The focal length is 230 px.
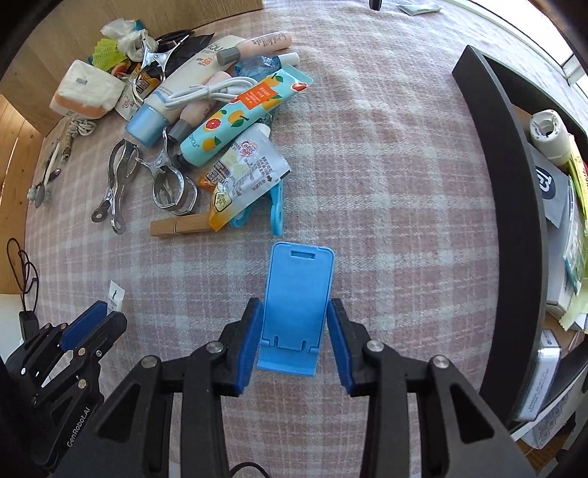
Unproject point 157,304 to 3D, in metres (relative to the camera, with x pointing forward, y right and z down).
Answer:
(0.152, -0.109, 0.047)

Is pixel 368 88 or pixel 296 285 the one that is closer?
pixel 296 285

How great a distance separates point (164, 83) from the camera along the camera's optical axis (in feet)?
0.452

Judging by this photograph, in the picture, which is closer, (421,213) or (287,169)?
(287,169)

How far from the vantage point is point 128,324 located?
154 mm

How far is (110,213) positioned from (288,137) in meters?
0.181

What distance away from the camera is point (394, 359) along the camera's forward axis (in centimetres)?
6.8

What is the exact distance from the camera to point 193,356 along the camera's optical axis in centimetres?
6.9

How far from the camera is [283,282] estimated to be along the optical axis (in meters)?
0.124

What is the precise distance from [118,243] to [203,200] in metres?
0.099

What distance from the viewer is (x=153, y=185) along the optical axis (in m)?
0.135

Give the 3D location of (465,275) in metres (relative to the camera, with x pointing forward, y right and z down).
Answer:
(0.130, 0.125, 0.022)

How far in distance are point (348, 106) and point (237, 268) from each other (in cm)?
14.5

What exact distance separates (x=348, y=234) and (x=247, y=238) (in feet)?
0.218

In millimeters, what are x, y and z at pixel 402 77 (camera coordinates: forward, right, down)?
(145, 97, -150)

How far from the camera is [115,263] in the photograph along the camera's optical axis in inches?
6.27

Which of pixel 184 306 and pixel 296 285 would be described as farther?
pixel 184 306

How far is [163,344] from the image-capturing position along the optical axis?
0.149 meters

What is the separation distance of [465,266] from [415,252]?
45mm

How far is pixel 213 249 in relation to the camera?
0.150 metres

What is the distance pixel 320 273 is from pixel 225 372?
2.86 inches
